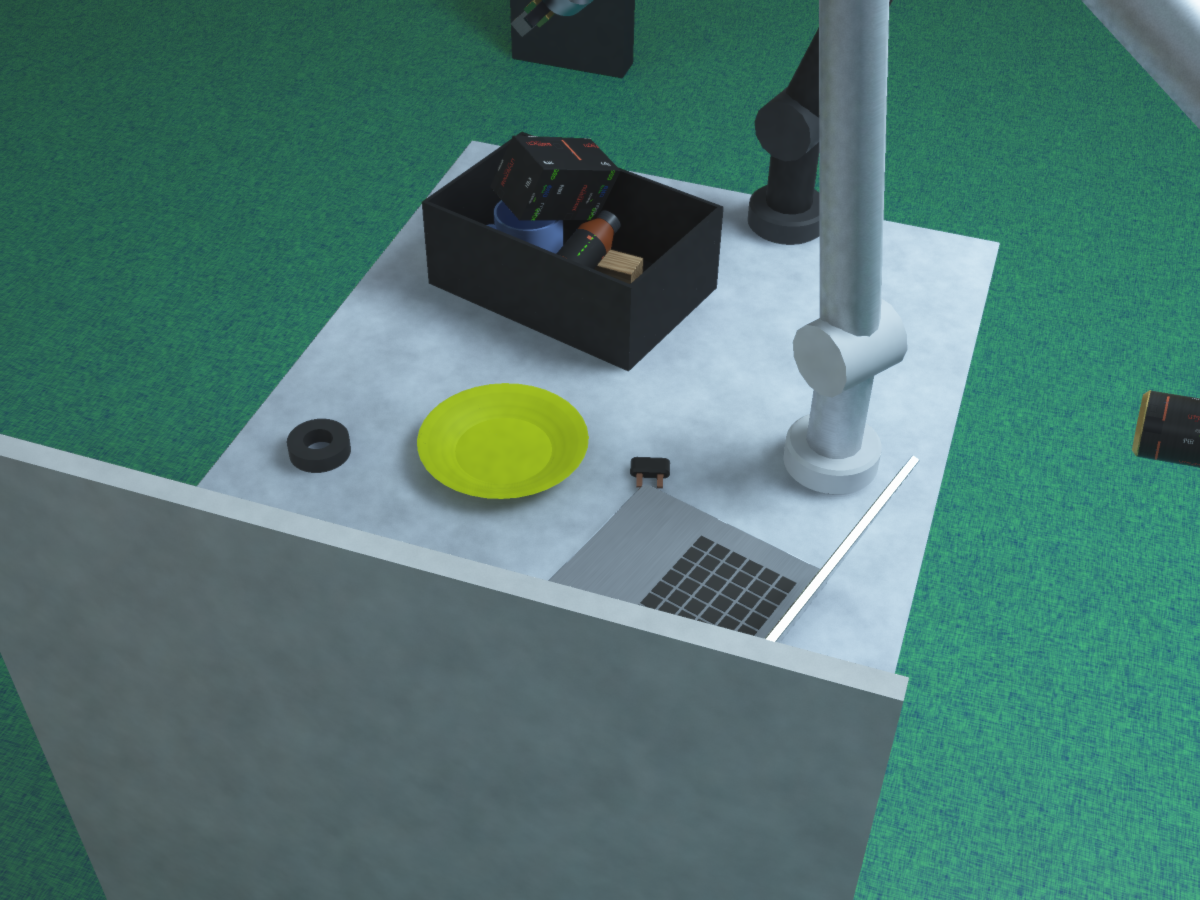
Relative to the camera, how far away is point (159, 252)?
3352mm

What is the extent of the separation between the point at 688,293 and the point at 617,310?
0.454 ft

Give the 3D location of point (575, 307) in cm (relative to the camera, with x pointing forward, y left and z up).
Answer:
(165.0, 2.8, 16.5)

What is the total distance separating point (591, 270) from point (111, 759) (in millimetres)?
717

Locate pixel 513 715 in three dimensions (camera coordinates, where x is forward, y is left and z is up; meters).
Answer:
(1.066, 0.065, -0.199)

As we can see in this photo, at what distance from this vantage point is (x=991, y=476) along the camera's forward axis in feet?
9.261

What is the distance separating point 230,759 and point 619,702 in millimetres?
430

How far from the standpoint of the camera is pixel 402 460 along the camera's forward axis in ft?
5.069

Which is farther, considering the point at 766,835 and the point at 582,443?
the point at 582,443

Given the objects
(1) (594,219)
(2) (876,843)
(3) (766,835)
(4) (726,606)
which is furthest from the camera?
(2) (876,843)

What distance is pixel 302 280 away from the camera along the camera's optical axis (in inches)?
129.01

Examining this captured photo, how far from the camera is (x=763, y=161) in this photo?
3.678 meters

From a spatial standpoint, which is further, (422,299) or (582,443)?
(422,299)

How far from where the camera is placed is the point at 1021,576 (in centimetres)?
262.7

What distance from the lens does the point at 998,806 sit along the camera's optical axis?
226.5cm

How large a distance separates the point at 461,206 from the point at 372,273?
0.470 ft

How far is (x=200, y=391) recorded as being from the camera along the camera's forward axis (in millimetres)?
2986
